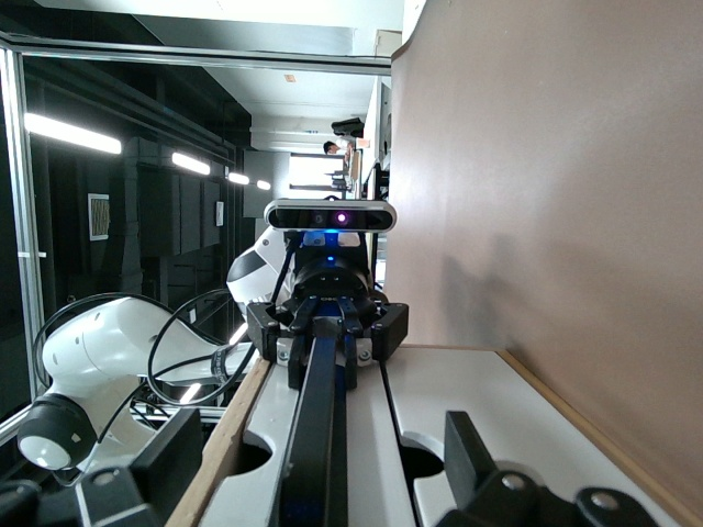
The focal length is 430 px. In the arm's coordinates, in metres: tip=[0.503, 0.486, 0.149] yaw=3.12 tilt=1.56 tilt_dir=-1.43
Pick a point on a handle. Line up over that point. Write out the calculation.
Handle: pixel (319, 416)
Where the gripper would land: (326, 419)
Gap right in the picture ≈ 0.001 m
Gap up in the picture ≈ 0.001 m
Picture right, in the arm's axes = (cos(yaw), sin(yaw)) = (cos(3.12), sin(3.12)) = (-1.000, 0.022)
Picture up, in the arm's axes = (-sin(yaw), cos(yaw)) = (-0.022, -1.000)
Move = gap right * picture right + gap up * picture up = 0.001 * (-1.000, 0.022) + 0.001 * (-0.022, -1.000) = (-0.001, -0.001) m
Goal = tip + move = (0.503, 0.486) + (-0.001, -0.001) = (0.502, 0.485) m
Length of the move = sqrt((-0.001)^2 + (-0.001)^2) = 0.001 m
Already lined up (within 0.02 m)? 0.001 < 0.02, so yes
